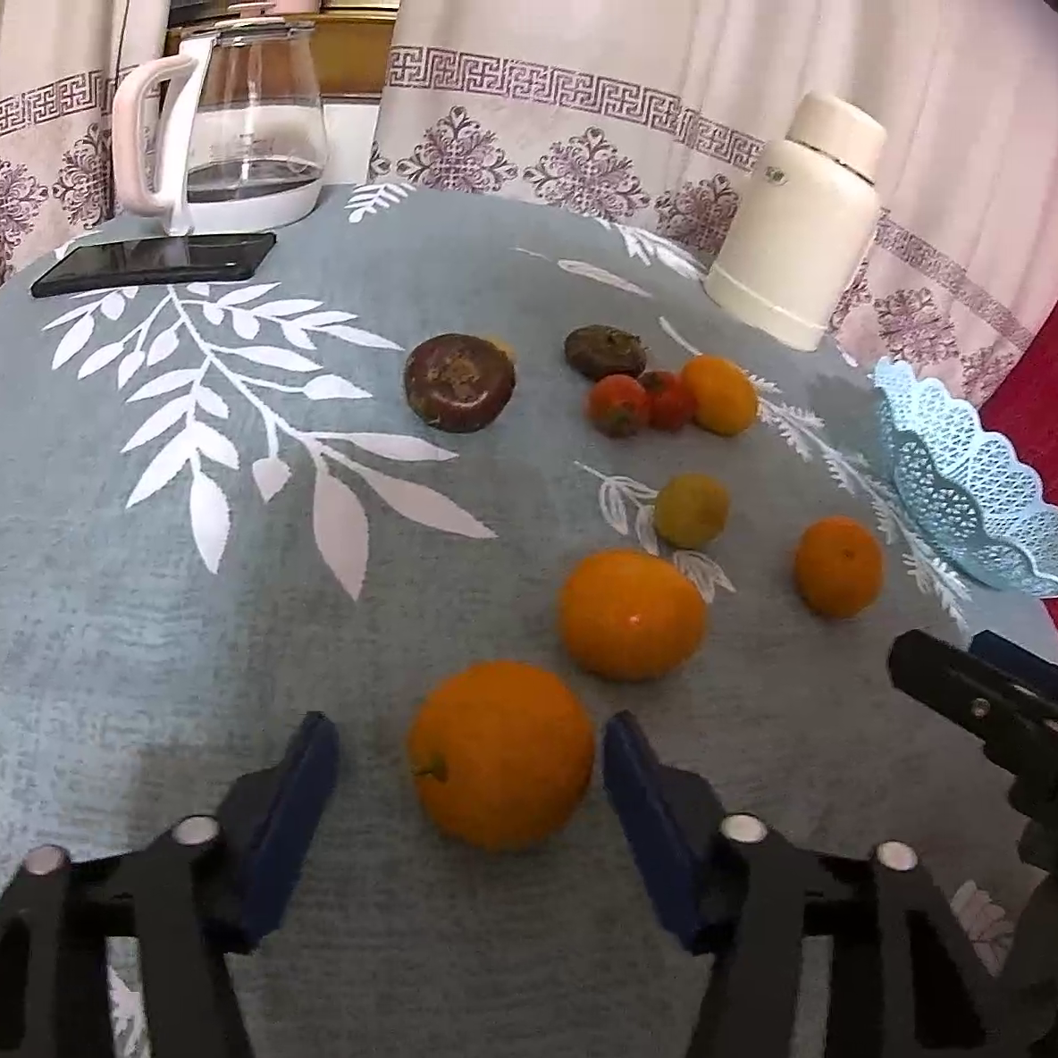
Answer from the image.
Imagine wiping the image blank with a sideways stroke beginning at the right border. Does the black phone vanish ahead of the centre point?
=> No
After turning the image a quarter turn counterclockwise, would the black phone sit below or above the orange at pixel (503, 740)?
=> Below
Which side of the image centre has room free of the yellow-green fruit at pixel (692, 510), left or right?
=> Left
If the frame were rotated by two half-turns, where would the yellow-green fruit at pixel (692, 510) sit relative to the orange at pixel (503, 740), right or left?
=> Right
